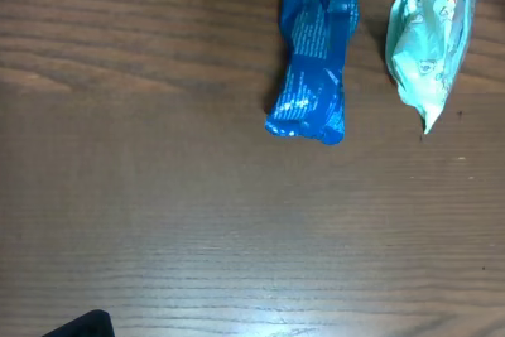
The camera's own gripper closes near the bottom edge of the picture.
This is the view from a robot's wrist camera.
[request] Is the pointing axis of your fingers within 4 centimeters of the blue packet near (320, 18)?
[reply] no
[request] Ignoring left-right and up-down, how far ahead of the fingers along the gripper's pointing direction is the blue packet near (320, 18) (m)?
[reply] approximately 0.226 meters
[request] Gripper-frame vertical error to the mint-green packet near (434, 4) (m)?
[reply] 0.064 meters up
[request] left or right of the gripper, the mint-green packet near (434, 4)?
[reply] right
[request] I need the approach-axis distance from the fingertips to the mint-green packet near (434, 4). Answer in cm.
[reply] approximately 23.5 centimeters
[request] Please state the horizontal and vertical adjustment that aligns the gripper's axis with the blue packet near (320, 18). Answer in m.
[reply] 0.008 meters right, 0.055 meters up
